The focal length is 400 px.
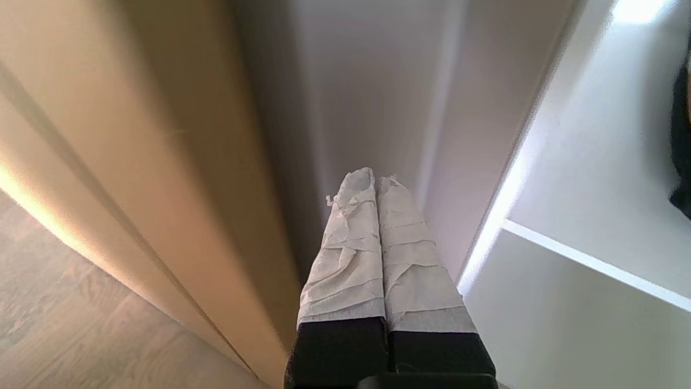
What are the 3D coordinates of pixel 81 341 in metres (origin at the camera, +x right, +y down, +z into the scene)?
(-0.594, 0.331, 0.876)

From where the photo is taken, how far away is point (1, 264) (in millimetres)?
982

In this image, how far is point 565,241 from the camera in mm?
427

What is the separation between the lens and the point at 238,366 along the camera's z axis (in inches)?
33.24

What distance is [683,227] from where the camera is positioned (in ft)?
1.402

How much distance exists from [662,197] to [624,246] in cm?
8.3

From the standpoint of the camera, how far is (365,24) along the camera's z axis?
21.5 cm

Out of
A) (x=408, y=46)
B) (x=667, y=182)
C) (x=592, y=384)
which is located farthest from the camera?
(x=592, y=384)

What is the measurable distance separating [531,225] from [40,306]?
1068 mm

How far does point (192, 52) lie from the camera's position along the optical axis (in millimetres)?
184

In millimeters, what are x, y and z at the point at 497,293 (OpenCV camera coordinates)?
(321, 210, 859)

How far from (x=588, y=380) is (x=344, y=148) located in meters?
0.756

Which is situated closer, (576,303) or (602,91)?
(602,91)

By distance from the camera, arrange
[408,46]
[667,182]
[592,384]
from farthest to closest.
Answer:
[592,384] → [667,182] → [408,46]

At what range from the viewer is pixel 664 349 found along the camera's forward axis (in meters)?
0.785

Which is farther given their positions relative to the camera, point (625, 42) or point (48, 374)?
point (48, 374)

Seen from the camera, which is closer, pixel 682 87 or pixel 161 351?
pixel 682 87

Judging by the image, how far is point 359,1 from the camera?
0.207 metres

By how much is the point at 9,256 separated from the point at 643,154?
1330 mm

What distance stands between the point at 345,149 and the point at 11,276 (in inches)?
42.96

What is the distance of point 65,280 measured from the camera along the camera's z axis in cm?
95.8

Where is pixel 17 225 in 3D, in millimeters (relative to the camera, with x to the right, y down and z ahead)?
(-877, 84, 1043)

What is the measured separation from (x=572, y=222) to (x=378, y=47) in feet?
1.092
